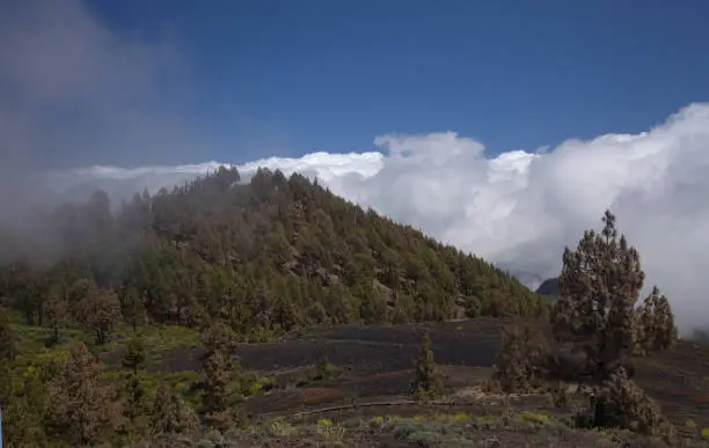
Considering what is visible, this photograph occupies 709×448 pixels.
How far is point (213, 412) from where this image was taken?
25.7 meters

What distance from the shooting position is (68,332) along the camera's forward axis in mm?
76938

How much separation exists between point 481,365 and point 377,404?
2361 cm

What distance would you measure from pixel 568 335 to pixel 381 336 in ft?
176

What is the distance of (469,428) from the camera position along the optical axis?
1711 cm

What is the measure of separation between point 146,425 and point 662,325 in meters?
18.9

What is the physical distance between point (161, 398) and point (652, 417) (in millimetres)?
18323

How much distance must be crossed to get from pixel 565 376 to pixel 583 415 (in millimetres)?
1878

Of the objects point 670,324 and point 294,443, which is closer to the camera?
point 294,443

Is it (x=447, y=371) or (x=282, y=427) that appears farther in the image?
(x=447, y=371)

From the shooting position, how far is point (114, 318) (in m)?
74.2

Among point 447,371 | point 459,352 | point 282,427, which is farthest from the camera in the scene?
point 459,352

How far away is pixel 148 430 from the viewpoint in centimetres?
2242

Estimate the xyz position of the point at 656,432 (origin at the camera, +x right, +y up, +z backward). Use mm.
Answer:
(7800, -5390, -16297)

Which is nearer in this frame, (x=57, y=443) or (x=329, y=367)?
(x=57, y=443)

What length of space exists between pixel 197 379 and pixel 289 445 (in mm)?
35725

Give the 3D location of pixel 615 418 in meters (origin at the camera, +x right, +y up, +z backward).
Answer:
(7.05, -5.25, -17.02)

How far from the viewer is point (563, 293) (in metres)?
17.7

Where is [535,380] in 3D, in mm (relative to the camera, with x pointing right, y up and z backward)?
(5576, -4810, -19391)

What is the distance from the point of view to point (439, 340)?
65.5 m

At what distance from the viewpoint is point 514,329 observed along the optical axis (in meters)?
22.3

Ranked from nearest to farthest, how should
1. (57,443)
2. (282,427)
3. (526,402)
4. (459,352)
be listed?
(282,427)
(57,443)
(526,402)
(459,352)

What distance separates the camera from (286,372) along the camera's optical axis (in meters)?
50.3
